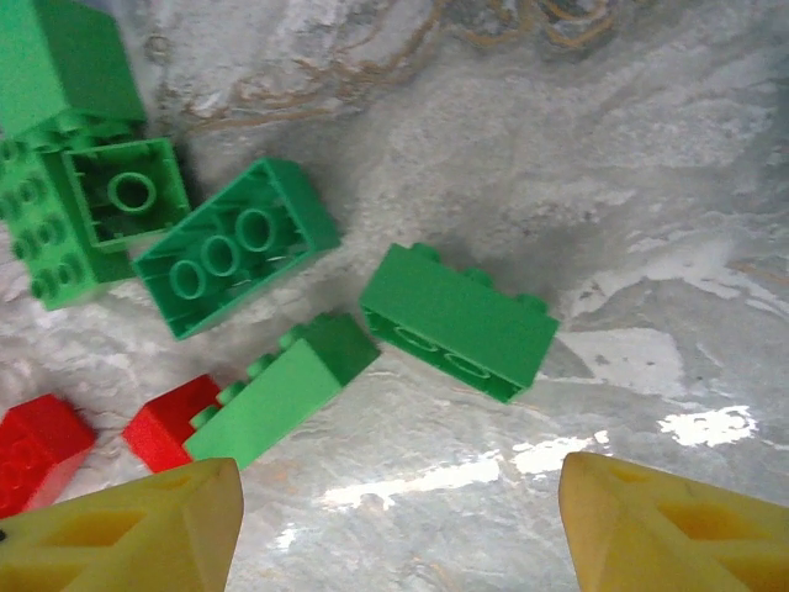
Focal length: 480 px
### The green brick @ 130,191 and the red lego @ 157,432: which one is closer to the gripper's fingertips?
the red lego

### Would the fingertips overshoot the green lego @ 448,317 if the gripper advanced 9 cm? Yes or no?
yes

### Relative to where the green brick @ 130,191 is in the frame, is the green lego @ 448,317 up or down?
down

### Can you say whether moving the gripper left would take it away from the green lego @ 448,317? Yes or no?
yes

